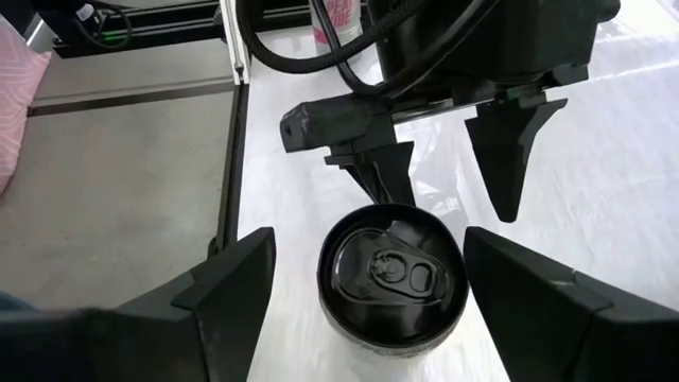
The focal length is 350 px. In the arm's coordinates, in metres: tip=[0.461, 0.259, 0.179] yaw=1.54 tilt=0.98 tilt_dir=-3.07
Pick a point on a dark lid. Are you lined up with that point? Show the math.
Dark lid: at (393, 277)
Where the gripper would land if it went straight down: (374, 277)
Offset right in the image ≈ 0.007 m
Offset up in the image ≈ 0.000 m
Image right, in the arm's axes = (cos(yaw), sin(yaw)) = (cos(1.54), sin(1.54)) = (0.031, 1.000)
Image up, in the arm's axes = (-sin(yaw), cos(yaw)) = (-1.000, 0.031)
Move = offset right · image right + offset up · image up = 0.007 · (0.031, 1.000) + 0.000 · (-1.000, 0.031) = (0.000, 0.007) m
New position = tip + move = (0.461, 0.259) + (0.000, 0.007) = (0.461, 0.266) m
Distance to move = √(0.000² + 0.007²) = 0.007 m
Lined up (within 0.02 m)? 0.007 < 0.02, so yes
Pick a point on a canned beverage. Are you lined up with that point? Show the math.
Canned beverage: at (347, 19)
Where the gripper would land if it went straight down: (374, 277)
Offset right in the image ≈ -0.016 m
Offset up in the image ≈ 0.331 m
Image right, in the arm's axes = (cos(yaw), sin(yaw)) = (cos(1.54), sin(1.54)) = (0.031, 1.000)
Image up, in the arm's axes = (-sin(yaw), cos(yaw)) = (-1.000, 0.031)
Move = offset right · image right + offset up · image up = -0.016 · (0.031, 1.000) + 0.331 · (-1.000, 0.031) = (-0.331, -0.006) m
New position = tip + move = (0.461, 0.259) + (-0.331, -0.006) = (0.130, 0.253) m
Distance to move = √((-0.331)² + (-0.006)²) = 0.331 m
Lined up (within 0.02 m)? 0.331 ≥ 0.02, so no
